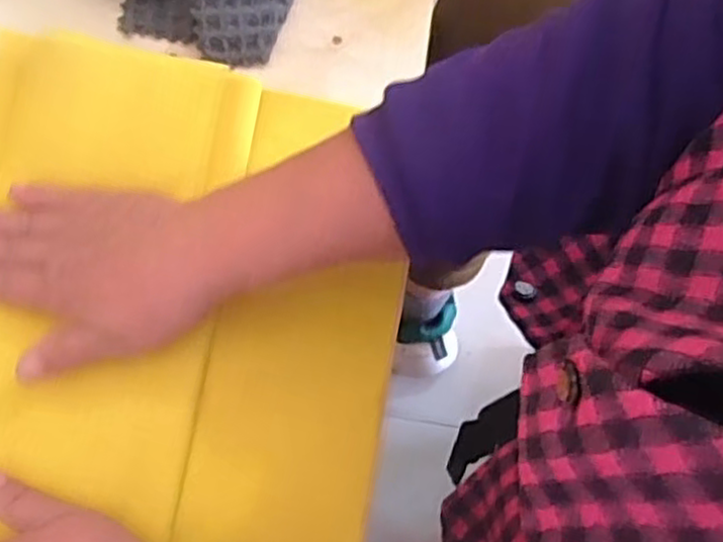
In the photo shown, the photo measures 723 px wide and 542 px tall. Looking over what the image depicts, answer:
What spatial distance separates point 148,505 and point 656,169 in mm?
278

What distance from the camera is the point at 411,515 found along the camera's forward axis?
776mm

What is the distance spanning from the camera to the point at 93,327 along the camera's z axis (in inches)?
12.96

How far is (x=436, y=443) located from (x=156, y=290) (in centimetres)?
53.9

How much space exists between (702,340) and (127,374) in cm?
26.8

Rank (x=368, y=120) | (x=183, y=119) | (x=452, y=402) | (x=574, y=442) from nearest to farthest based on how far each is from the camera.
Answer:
(x=574, y=442) < (x=368, y=120) < (x=183, y=119) < (x=452, y=402)

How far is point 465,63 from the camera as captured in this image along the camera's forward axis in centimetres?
32.0

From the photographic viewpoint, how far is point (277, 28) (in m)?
0.457

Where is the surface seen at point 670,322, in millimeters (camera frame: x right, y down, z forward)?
(93, 16, 227)

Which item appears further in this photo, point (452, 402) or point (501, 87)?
point (452, 402)

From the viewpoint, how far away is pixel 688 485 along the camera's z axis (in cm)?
18.9

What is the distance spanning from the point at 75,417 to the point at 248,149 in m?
0.184

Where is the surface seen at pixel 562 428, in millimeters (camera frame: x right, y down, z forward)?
(62, 50, 230)

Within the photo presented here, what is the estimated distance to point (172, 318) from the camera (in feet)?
1.081

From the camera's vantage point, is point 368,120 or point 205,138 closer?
point 368,120

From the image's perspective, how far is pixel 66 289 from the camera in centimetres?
34.2

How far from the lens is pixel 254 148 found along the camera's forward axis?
42.6 centimetres

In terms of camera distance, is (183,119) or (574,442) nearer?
(574,442)

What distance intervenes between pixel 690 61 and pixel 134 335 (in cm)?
26.2

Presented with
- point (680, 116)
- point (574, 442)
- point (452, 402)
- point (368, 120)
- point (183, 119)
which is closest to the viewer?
point (574, 442)

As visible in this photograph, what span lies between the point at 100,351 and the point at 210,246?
7.8cm

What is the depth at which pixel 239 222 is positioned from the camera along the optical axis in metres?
0.331

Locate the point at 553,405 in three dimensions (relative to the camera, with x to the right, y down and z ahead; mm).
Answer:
(62, 44, 239)
